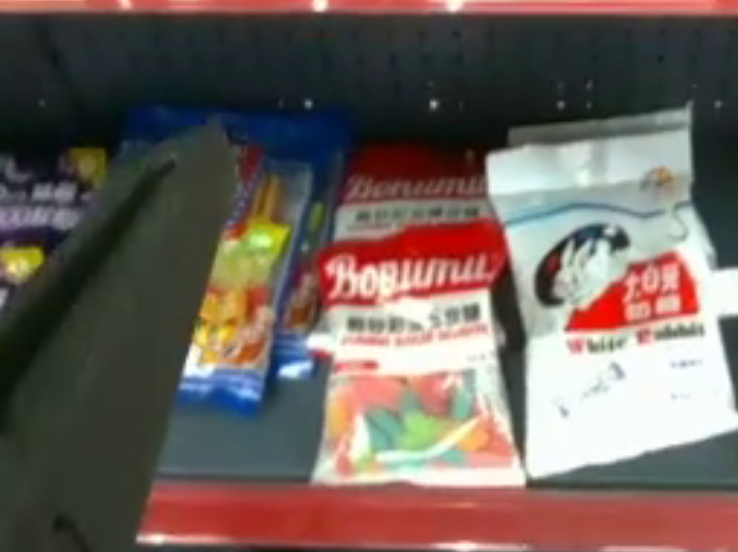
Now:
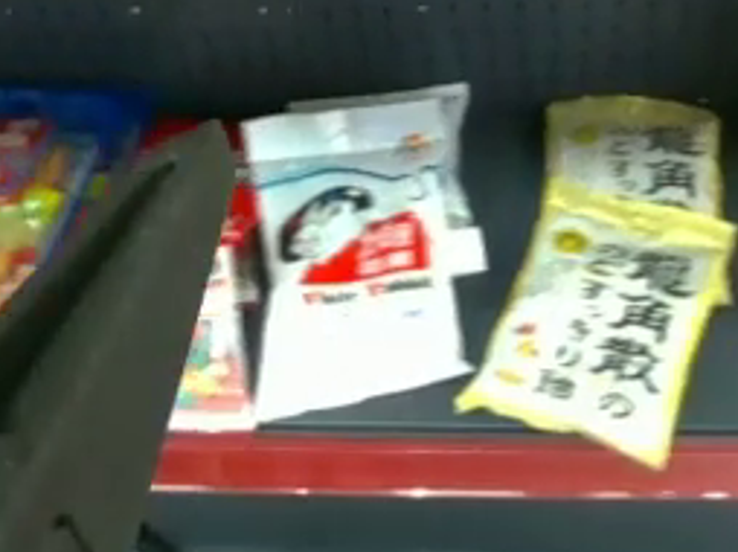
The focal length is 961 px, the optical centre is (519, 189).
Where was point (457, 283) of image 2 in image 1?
[722, 328]
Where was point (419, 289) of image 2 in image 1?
[691, 336]
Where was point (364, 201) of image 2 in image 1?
[620, 240]
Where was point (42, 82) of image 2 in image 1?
[242, 105]
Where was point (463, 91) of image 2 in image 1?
[687, 117]
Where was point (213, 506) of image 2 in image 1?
hidden
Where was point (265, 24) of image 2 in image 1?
[491, 48]
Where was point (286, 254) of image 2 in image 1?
[545, 297]
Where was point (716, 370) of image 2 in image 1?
out of view
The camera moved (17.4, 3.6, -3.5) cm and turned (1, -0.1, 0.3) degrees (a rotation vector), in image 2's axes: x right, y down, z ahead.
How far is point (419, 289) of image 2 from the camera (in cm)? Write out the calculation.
Same point in image 1: (691, 336)
Lens distortion: small
Corrected for the turn = (691, 336) rotated by (-1, 0.1, -0.3) degrees = (694, 352)
Parallax in x = 694 - 419 = 275 px
Pixels from centre = 694 - 519 = 175 px
Depth = (focal length * move right - pixels from centre * move ahead) / parallax = (961 * 17.4 - 175 * (-3.5)) / 275 = (16721.4 - (-612.5)) / 275 = 17333.9 / 275 = 63.0 cm
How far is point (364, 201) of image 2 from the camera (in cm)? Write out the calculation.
Same point in image 1: (620, 240)
Lens distortion: small
Corrected for the turn = (620, 240) rotated by (-1, 0.1, -0.3) degrees = (622, 256)
Parallax in x = 622 - 364 = 258 px
Pixels from centre = 622 - 519 = 103 px
Depth = (focal length * move right - pixels from centre * move ahead) / parallax = (961 * 17.4 - 103 * (-3.5)) / 258 = (16721.4 - (-360.5)) / 258 = 17081.9 / 258 = 66.2 cm
